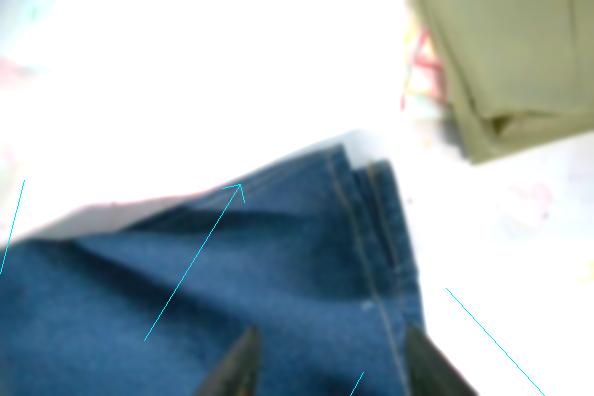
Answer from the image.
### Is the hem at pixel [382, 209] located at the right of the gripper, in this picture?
Yep.

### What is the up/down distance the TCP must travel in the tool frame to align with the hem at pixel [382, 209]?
0.005 meters up.

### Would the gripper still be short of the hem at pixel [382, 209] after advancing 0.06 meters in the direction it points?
Yep.

